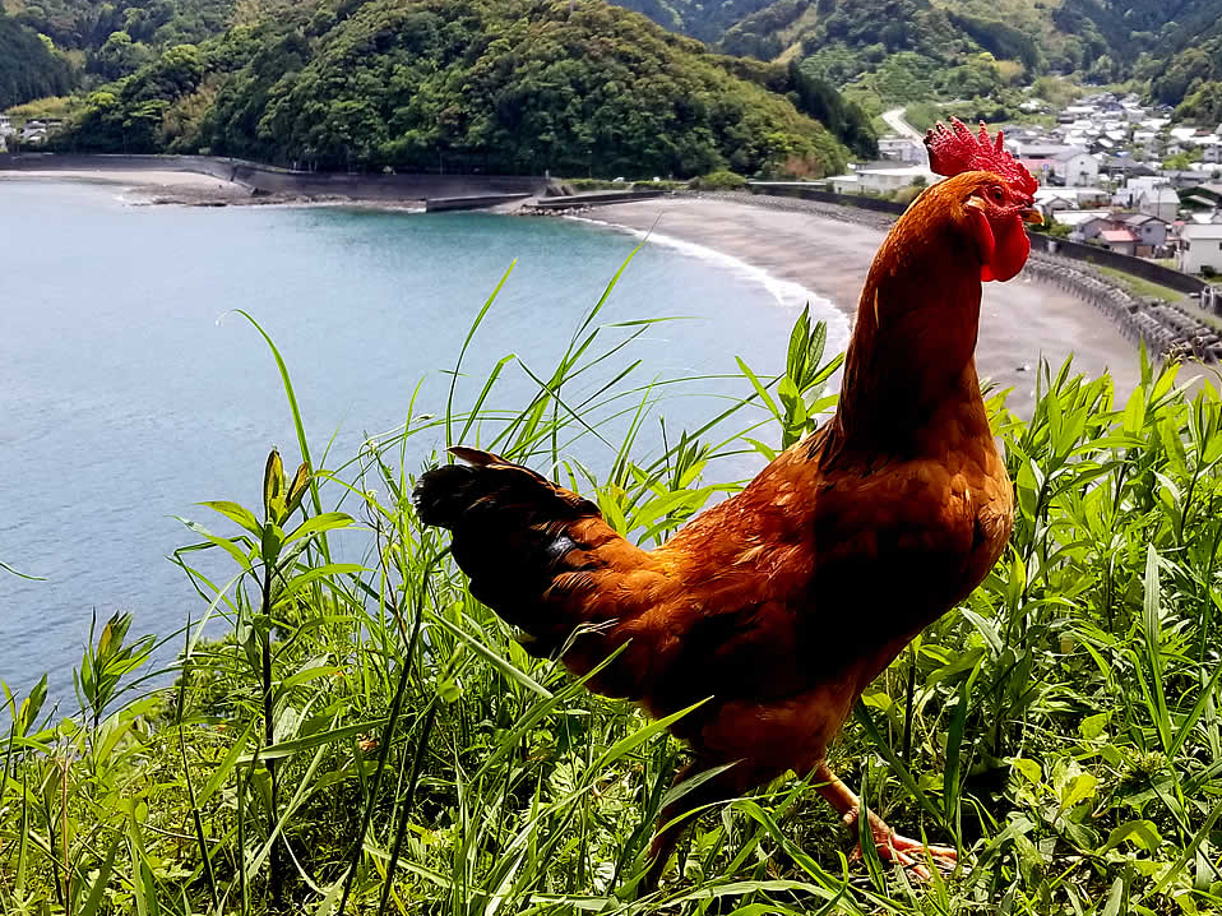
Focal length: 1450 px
**Question:** From the camera, how far is the rooster at (788, 532)?
**Answer:** About 90.2 cm.

**Question:** Tell me how wide the rooster at (788, 532) is.
**Answer:** Maybe 39.9 cm.

